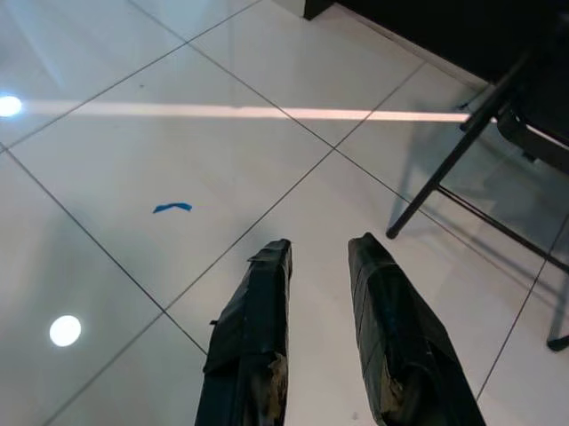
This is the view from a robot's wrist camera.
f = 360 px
Work out whether the chair leg @ (453, 155) or the surface at (408, 106) is the more distant one. Answer in a sentence.
The more distant is the surface at (408, 106).

Work out whether the surface at (449, 359) or the surface at (439, 246) is the more distant one. Answer in a sentence.
The more distant is the surface at (439, 246).

How far is the surface at (48, 209) from where the picture was taken? Use cm. Roughly is fine. Tell me briefly.
81 cm, roughly.

Give me the range from the camera to the surface at (194, 254). Use cm. Roughly is fine. Answer in a sentence.
The surface at (194, 254) sits about 79 cm away.

Could you tell me how far apart the chair leg @ (453, 155) and the surface at (194, 254) really are? Use cm. Roughly is fine. Tell me briefly.
Looks like 57 cm.

Is the surface at (276, 201) in excess of 40 cm from the lens? Answer yes or no.
yes

Could you estimate how far the surface at (524, 295) is from the camera? Use cm. Roughly is fine. Tell me briefly.
85 cm or so.

